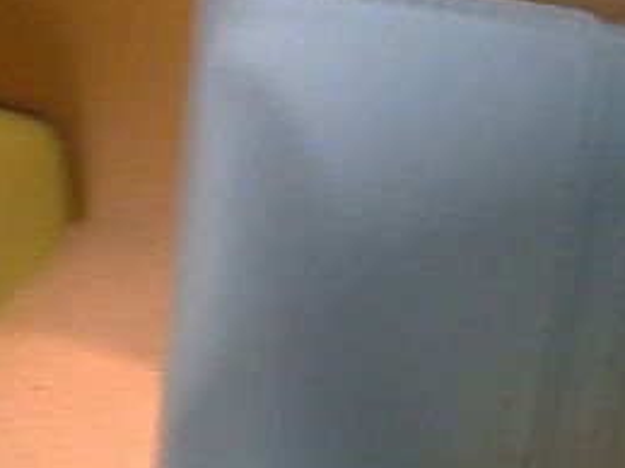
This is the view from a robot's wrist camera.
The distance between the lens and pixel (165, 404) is 103mm.
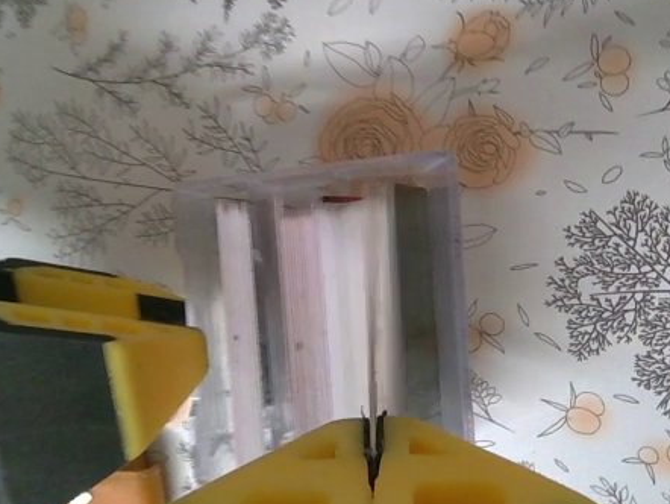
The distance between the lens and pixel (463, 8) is 205mm.
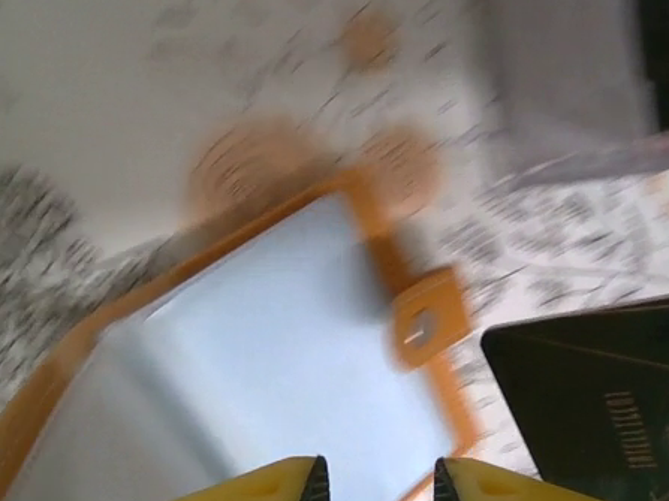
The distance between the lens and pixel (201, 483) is 155mm.
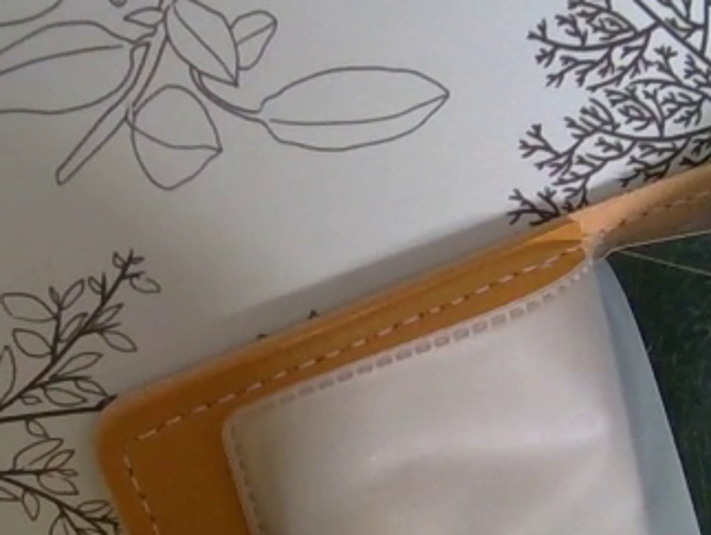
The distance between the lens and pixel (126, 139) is 82mm.
